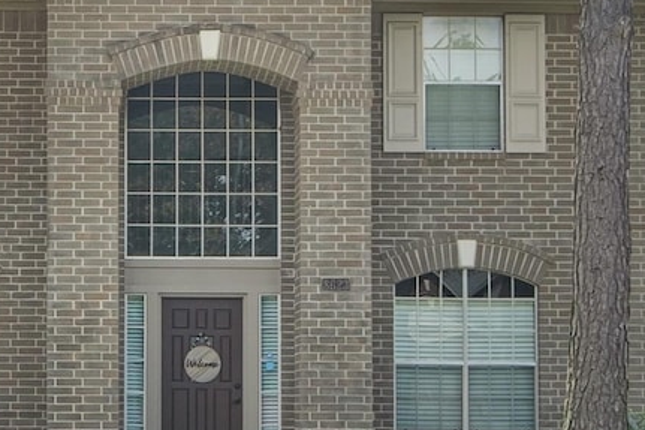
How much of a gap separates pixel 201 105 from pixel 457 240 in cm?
330

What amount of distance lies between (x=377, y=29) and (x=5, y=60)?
431 cm

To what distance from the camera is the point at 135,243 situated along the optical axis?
66.9ft

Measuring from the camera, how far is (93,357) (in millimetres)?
18982

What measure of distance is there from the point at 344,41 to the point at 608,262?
4.75m

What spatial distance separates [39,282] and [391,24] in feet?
16.4

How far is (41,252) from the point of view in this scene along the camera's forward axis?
2034 cm

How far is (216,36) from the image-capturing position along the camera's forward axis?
63.4ft

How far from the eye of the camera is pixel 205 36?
19300mm

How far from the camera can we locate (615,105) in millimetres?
16026

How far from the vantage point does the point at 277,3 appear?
1945cm

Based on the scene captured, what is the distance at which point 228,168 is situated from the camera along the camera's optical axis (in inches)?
809

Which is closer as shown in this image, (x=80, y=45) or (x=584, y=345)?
(x=584, y=345)

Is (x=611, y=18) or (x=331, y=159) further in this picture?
(x=331, y=159)

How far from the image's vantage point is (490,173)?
2099cm

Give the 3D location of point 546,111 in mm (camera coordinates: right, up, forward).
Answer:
(2581, 1198, 21125)

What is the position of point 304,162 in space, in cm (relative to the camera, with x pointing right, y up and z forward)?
(-19, 56, 1930)

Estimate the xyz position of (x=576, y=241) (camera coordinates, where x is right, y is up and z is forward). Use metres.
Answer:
(2.22, -0.23, 16.15)

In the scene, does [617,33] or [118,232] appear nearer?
[617,33]

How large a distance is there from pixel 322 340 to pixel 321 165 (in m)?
1.86

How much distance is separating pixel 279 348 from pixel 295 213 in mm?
1605
